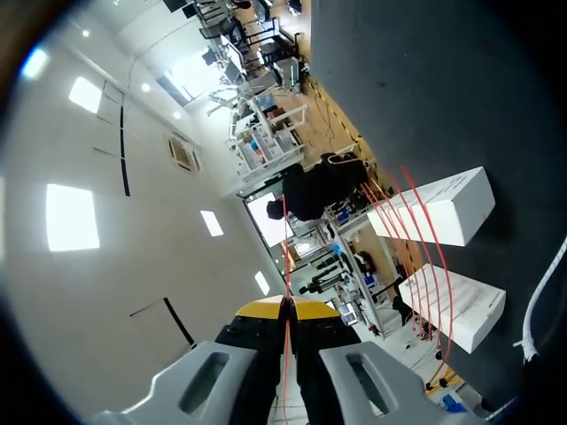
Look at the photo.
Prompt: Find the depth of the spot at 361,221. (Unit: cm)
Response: About 190 cm.

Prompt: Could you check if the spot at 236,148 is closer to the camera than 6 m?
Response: Yes.

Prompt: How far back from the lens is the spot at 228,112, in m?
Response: About 4.73 m.

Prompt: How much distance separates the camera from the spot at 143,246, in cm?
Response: About 160 cm.

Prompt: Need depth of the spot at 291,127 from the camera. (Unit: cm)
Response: About 315 cm.

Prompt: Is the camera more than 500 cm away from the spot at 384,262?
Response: No.

